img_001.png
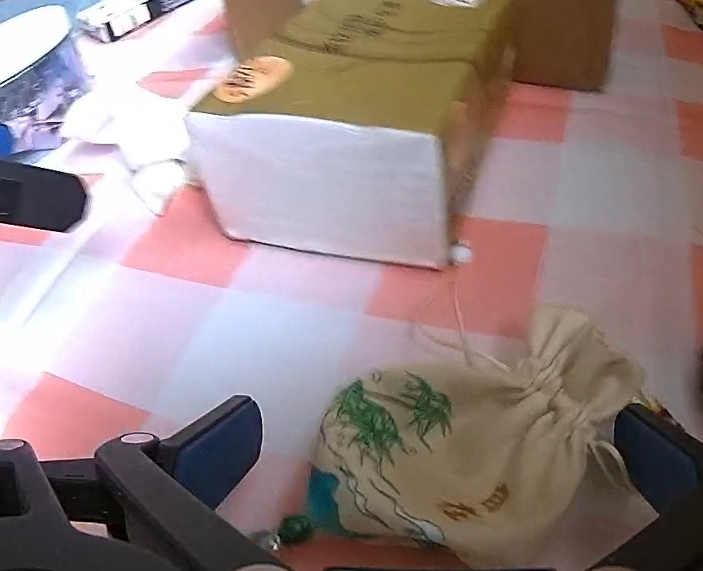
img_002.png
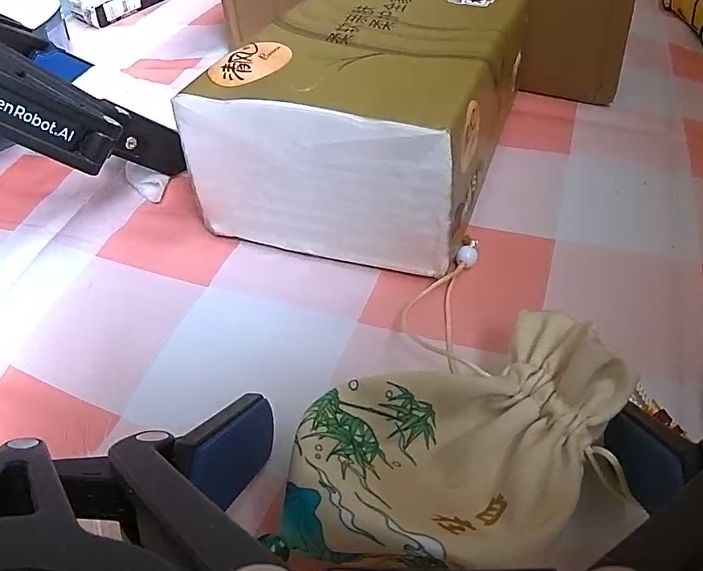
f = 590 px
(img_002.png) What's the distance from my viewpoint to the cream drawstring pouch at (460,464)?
4.6 inches.
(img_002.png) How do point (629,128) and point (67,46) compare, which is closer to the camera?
Point (629,128).
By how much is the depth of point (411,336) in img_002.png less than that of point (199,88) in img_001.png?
6.4 inches.
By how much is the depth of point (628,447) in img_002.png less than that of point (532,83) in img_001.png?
7.2 inches.
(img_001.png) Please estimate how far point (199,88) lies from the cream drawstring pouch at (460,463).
11.8 inches.
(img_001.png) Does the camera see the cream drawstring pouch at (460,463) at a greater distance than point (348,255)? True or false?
False.
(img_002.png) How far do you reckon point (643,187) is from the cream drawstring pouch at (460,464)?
6.5 inches.
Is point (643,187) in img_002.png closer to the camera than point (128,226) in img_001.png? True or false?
True.
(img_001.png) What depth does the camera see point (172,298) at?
8.8 inches.
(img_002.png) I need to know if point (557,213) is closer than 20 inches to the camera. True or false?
True.
